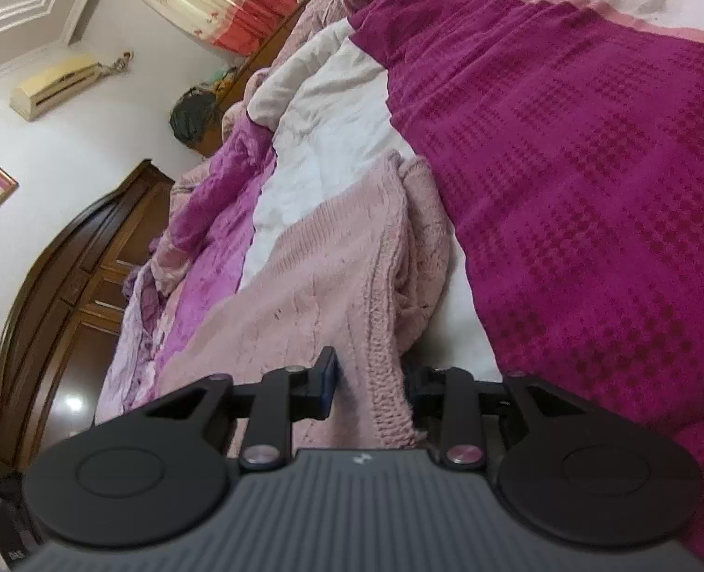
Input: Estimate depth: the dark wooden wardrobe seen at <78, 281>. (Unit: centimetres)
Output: The depth is 128 cm.
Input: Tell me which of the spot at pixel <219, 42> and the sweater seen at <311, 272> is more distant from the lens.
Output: Farther: the spot at pixel <219, 42>
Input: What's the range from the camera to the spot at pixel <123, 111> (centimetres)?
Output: The depth is 200 cm.
